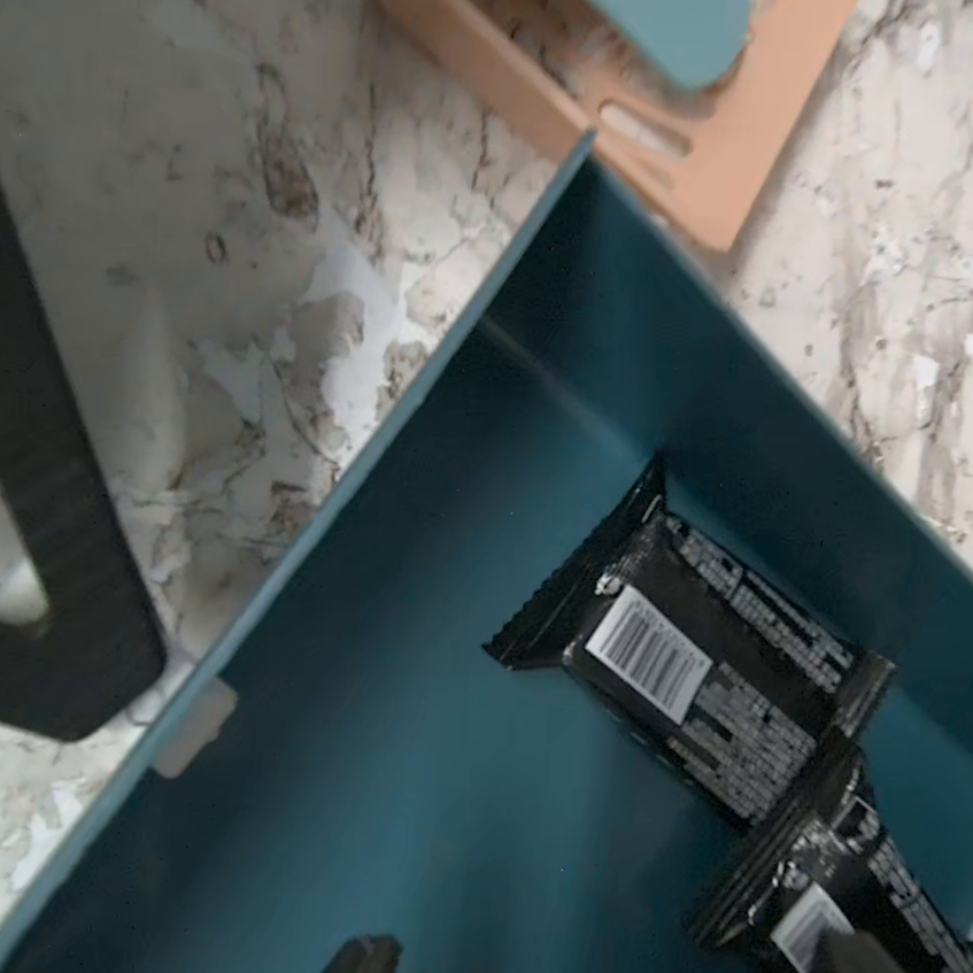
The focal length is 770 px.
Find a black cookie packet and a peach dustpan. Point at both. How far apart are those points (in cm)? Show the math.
Black cookie packet: pixel (713, 663), depth ~ 16.6 cm
Peach dustpan: pixel (523, 70), depth ~ 15.0 cm
Difference across the image ~ 11.7 cm
Depth difference = 16.6 - 15.0 = 1.6 cm
Straight-line distance = sqrt(difference across the image**2 + depth difference**2) = sqrt(11.7**2 + 1.6**2) = 11.8 cm
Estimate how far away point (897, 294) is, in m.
0.212
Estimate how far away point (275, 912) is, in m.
0.143
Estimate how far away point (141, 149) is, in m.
0.139
